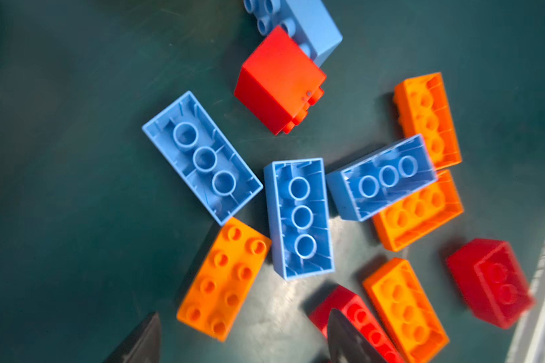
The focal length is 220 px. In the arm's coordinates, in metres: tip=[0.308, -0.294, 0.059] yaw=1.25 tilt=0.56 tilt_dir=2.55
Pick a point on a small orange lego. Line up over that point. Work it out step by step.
Small orange lego: at (222, 284)
Spot straight below the gripper: (233, 280)
Gap right in the image ≈ -0.007 m
Gap up in the image ≈ -0.002 m
Image right, in the arm's axes = (cos(yaw), sin(yaw)) = (cos(1.25), sin(1.25)) = (0.315, 0.949)
Image up, in the arm's axes = (-sin(yaw), cos(yaw)) = (-0.949, 0.315)
Move = gap right · image right + gap up · image up = -0.007 · (0.315, 0.949) + (-0.002) · (-0.949, 0.315) = (0.000, -0.007) m
New position = tip + move = (0.308, -0.294) + (0.000, -0.007) = (0.308, -0.301) m
Distance to move = √(0.000² + (-0.007)²) = 0.007 m
Lined up to begin with (within 0.02 m)? 0.007 < 0.02, so yes
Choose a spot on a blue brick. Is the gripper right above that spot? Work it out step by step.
Blue brick: at (295, 179)
Spot straight below the gripper: (233, 280)
Gap right in the image ≈ 0.036 m
Gap up in the image ≈ 0.055 m
Image right, in the arm's axes = (cos(yaw), sin(yaw)) = (cos(1.25), sin(1.25)) = (0.315, 0.949)
Image up, in the arm's axes = (-sin(yaw), cos(yaw)) = (-0.949, 0.315)
Move = gap right · image right + gap up · image up = 0.036 · (0.315, 0.949) + 0.055 · (-0.949, 0.315) = (-0.041, 0.051) m
New position = tip + move = (0.308, -0.294) + (-0.041, 0.051) = (0.267, -0.243) m
Distance to move = √((-0.041)² + 0.051²) = 0.065 m
Lined up (within 0.02 m)? 0.065 ≥ 0.02, so no
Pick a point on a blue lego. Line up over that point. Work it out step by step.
Blue lego: at (182, 131)
Spot straight below the gripper: (233, 280)
Gap right in the image ≈ -0.029 m
Gap up in the image ≈ 0.079 m
Image right, in the arm's axes = (cos(yaw), sin(yaw)) = (cos(1.25), sin(1.25)) = (0.315, 0.949)
Image up, in the arm's axes = (-sin(yaw), cos(yaw)) = (-0.949, 0.315)
Move = gap right · image right + gap up · image up = -0.029 · (0.315, 0.949) + 0.079 · (-0.949, 0.315) = (-0.084, -0.003) m
New position = tip + move = (0.308, -0.294) + (-0.084, -0.003) = (0.224, -0.297) m
Distance to move = √((-0.084)² + (-0.003)²) = 0.084 m
Lined up to begin with (within 0.02 m)? 0.084 ≥ 0.02, so no
